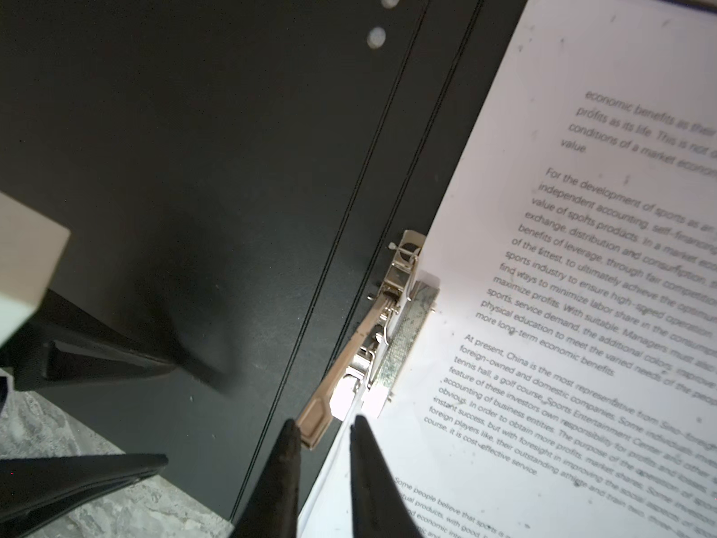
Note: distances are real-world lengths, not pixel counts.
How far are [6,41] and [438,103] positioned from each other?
0.249 meters

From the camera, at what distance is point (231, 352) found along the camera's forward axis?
166 millimetres

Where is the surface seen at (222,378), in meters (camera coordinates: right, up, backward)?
(-0.081, -0.061, -0.170)

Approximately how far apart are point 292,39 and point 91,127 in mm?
126

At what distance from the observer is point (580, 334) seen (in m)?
0.141

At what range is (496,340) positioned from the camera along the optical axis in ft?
0.475

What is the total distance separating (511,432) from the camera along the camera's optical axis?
15.2 centimetres

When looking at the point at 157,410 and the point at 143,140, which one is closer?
the point at 143,140

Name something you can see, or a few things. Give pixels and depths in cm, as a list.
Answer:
- files [609, 279]: 13.6 cm
- clip lever [320, 415]: 10.3 cm
- folder [190, 162]: 14.9 cm

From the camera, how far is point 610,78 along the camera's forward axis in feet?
0.405

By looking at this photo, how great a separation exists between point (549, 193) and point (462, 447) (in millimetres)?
116

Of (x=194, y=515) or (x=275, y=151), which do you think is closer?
(x=275, y=151)

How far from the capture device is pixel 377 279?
0.149m

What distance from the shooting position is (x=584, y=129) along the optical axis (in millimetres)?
127

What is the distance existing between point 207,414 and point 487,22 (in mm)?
232

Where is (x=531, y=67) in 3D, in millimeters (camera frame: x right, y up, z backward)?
(66, 74, -125)

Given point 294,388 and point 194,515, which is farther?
point 194,515

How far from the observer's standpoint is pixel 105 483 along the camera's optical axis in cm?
12.5
